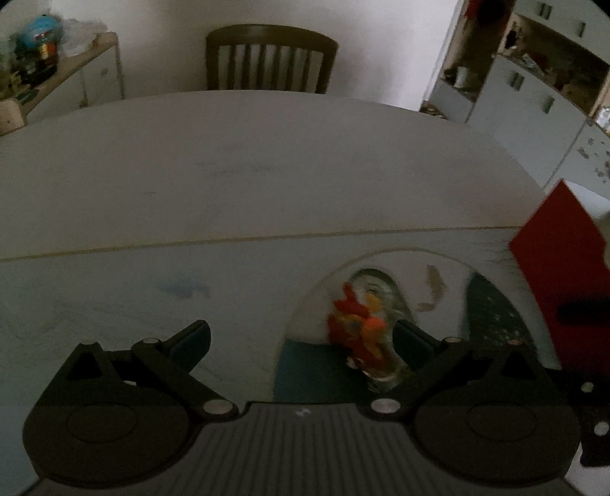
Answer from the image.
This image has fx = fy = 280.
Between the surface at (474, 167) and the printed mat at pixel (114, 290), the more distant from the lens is the surface at (474, 167).
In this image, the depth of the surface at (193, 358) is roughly 0.115 metres.
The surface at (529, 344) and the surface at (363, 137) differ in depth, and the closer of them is the surface at (529, 344).
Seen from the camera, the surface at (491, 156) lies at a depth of 0.427 metres.
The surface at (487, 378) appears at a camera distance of 0.062 metres.
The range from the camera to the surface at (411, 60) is 0.939 metres.
